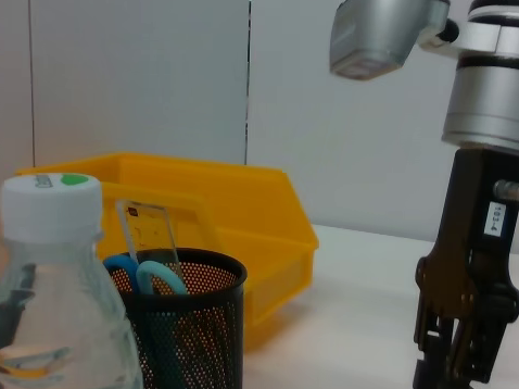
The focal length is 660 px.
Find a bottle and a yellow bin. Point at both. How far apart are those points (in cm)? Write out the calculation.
Bottle: pixel (54, 351), depth: about 20.0 cm
Yellow bin: pixel (238, 210), depth: about 59.5 cm
Gap in the image plane: about 7.6 cm
Depth gap = 59.5 - 20.0 = 39.5 cm
Straight-line distance = sqrt(gap in the image plane^2 + depth gap^2) = sqrt(7.6^2 + 39.5^2) = 40.2 cm
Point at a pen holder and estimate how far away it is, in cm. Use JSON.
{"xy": [189, 335], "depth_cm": 32.7}
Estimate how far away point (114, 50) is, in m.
0.651
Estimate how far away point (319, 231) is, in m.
0.839
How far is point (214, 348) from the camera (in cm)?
33.6
